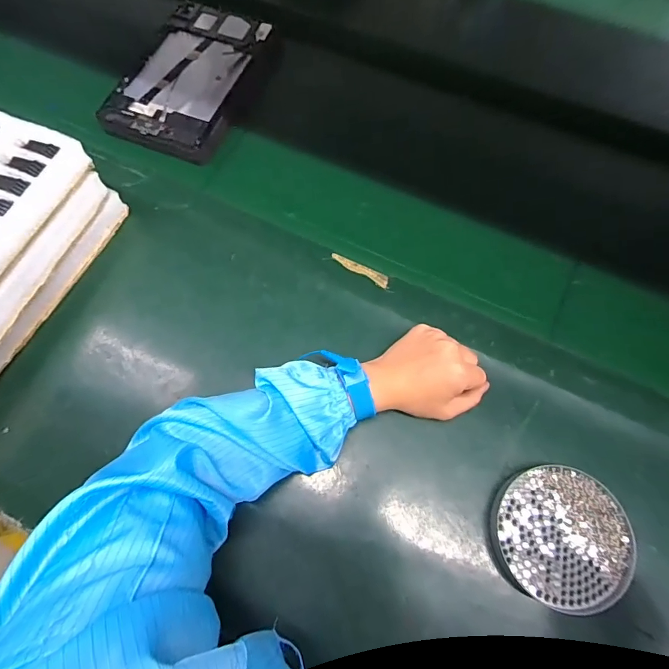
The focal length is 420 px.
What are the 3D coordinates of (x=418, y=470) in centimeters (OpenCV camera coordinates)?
(8.0, 12.9, 39.5)

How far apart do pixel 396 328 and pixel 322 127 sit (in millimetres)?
457

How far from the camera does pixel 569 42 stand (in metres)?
0.679

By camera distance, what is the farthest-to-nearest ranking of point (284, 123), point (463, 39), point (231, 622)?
point (463, 39)
point (284, 123)
point (231, 622)

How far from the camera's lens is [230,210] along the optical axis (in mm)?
507

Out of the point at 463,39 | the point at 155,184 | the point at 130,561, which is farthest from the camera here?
the point at 463,39

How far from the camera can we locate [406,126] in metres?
0.700

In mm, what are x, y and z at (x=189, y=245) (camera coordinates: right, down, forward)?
(-169, -104, 486)

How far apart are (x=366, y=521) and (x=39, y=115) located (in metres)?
0.644

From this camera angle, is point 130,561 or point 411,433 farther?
point 411,433

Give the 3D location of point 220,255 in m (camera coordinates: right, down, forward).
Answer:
(-0.132, -0.091, 0.481)

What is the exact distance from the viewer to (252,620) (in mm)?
353

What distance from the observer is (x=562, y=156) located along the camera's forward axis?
23.52 inches

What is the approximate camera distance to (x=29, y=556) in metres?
0.250

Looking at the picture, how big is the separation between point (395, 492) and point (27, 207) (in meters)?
0.447

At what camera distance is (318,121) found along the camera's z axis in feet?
2.357

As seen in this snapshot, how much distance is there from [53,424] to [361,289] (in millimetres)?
347

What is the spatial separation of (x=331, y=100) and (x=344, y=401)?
1.834 ft

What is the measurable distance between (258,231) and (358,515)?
32.9 centimetres

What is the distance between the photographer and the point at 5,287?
0.397m

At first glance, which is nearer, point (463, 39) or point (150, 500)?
point (150, 500)

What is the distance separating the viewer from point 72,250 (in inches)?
17.76

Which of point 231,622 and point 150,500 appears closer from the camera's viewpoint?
point 150,500
